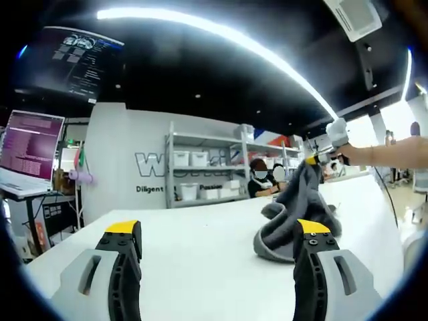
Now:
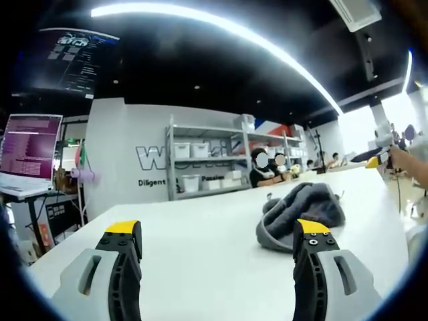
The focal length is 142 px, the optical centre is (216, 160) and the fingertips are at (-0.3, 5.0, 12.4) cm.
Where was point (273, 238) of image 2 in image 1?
[268, 249]
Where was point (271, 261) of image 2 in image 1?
[267, 270]
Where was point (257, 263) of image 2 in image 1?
[254, 271]
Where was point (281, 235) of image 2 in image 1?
[277, 245]
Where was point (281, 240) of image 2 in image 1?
[276, 250]
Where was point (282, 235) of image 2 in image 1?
[278, 245]
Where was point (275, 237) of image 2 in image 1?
[270, 247]
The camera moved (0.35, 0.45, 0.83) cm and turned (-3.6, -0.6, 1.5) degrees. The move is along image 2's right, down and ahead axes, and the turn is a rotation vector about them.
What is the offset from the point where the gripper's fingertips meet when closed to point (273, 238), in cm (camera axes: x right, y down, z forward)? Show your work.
Match in image 1: (268, 249)
Lens distortion: too large to triangulate
Estimated depth ≈ 19.4 cm
Right of the camera ≈ 9.3 cm
Down from the camera ≈ 12.8 cm
Offset = (right, down, depth) - fingertips = (9.3, 12.8, 19.4) - (-0.3, 5.0, 12.4) = (9.6, 7.8, 7.0) cm
Would closing now pinch that exact spot? no
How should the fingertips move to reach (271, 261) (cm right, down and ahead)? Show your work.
Match in image 1: (267, 270)
Lens distortion: too large to triangulate
Estimated depth ≈ 16.5 cm
Right of the camera ≈ 8.5 cm
Down from the camera ≈ 15.6 cm
Offset = (right, down, depth) - fingertips = (8.5, 15.6, 16.5) - (-0.3, 5.0, 12.4) = (8.8, 10.6, 4.1) cm
Would closing now pinch that exact spot? no
